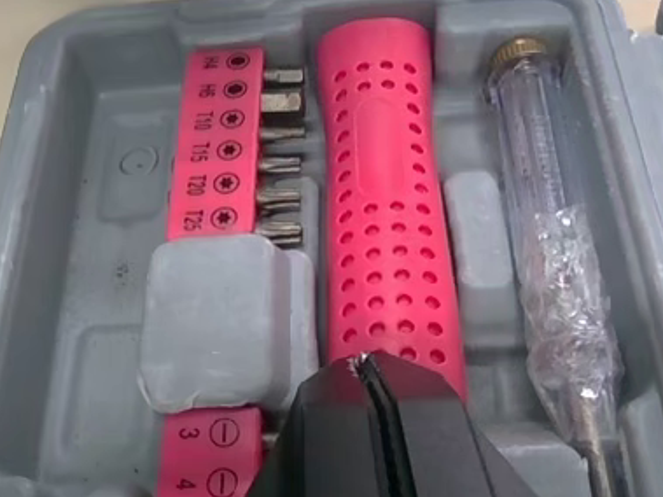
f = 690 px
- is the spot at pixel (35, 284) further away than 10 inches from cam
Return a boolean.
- false
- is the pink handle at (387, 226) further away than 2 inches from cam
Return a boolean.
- true
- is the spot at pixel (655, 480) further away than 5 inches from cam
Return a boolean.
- false
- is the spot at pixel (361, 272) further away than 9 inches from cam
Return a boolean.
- false
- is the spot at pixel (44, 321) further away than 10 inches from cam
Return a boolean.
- false
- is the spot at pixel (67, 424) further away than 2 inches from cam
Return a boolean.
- true
